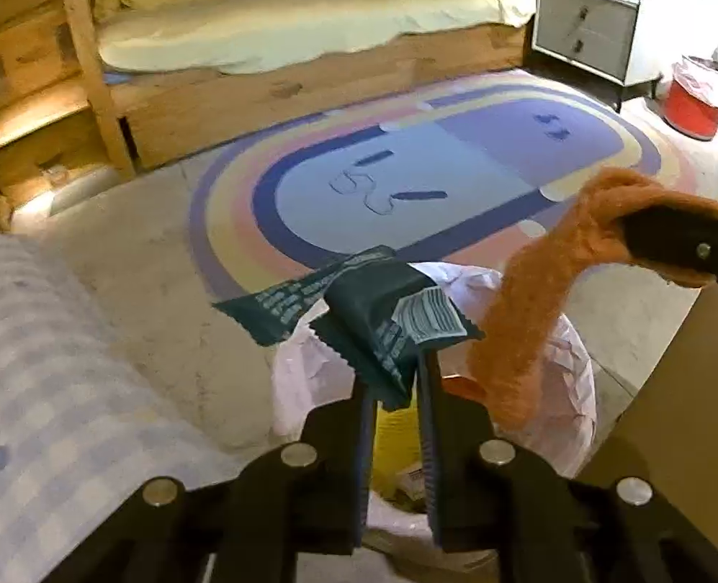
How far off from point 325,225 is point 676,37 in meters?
1.536

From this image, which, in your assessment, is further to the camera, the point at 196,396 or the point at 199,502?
the point at 196,396

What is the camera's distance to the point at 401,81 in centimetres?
134.2

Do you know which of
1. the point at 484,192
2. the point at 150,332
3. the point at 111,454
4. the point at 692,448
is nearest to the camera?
the point at 111,454

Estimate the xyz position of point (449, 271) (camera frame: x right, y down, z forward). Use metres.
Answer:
(0.088, -0.019, 0.430)

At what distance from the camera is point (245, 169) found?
3.604 feet

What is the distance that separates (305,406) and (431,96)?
1.277m

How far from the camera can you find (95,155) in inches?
45.05

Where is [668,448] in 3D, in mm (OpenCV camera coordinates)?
(230, 124, 260)

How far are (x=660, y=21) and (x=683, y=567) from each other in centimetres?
172.7

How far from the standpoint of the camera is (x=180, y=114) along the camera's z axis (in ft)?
3.527

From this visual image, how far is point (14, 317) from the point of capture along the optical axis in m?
0.226

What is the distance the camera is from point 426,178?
101.8 cm

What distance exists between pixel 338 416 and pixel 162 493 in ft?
0.134

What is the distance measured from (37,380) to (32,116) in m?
1.178

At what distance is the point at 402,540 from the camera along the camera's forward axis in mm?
277

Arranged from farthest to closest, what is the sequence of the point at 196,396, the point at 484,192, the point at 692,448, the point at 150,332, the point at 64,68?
1. the point at 64,68
2. the point at 484,192
3. the point at 150,332
4. the point at 196,396
5. the point at 692,448

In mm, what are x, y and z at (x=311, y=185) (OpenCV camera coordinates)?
(-115, -250, 1027)

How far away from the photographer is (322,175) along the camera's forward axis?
3.450ft

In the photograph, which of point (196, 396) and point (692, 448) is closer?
point (692, 448)

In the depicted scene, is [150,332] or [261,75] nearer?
[150,332]

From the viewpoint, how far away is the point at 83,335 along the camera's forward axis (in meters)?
0.249

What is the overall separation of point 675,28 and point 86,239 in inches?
80.61
